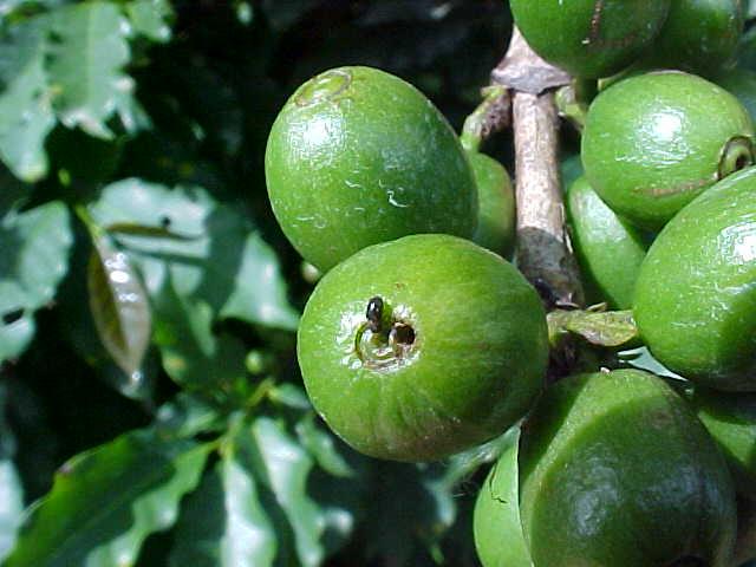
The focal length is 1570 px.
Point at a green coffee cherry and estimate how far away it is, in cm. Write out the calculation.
Position in the image: (422, 347)
Endpoints: (299, 364), (545, 328)
Span in the image = sqrt((545 - 299)**2 + (364 - 328)**2) = 249 px
Actual span ~ 1.4 cm
Distance from the camera = focal length * actual span / span in the image = 1570 * 1.4 / 249 = 8.8 cm
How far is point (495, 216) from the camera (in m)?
0.10
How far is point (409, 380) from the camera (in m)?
0.08
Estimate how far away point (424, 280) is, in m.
0.09
